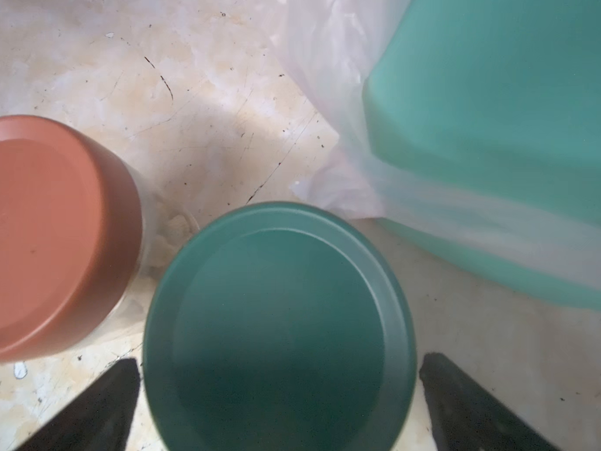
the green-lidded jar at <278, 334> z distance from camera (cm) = 8.8
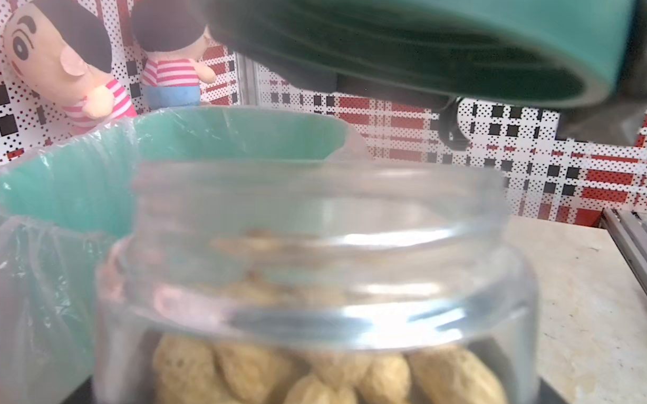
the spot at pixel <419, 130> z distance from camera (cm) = 73.7
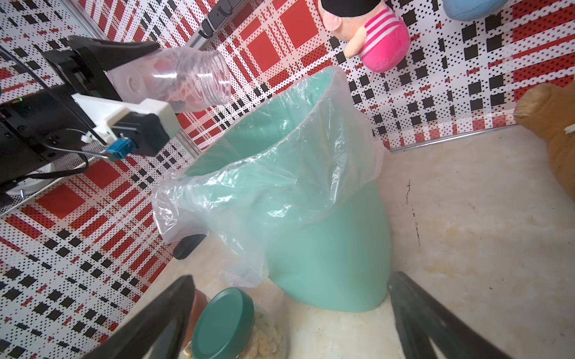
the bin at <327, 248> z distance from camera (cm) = 20.4
